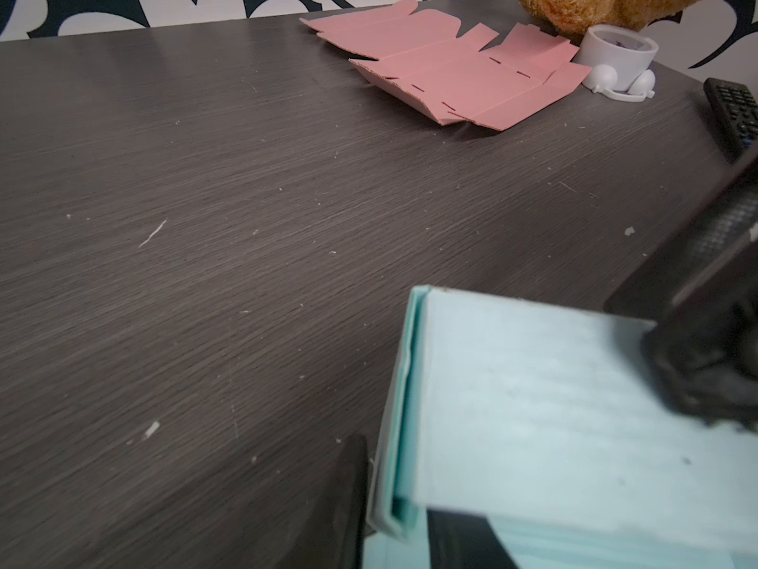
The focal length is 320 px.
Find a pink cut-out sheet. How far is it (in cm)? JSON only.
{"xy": [459, 83], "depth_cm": 36.7}
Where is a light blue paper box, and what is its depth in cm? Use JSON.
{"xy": [530, 432], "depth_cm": 5.6}
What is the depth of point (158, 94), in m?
0.297
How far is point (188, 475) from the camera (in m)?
0.132
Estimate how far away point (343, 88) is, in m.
0.338
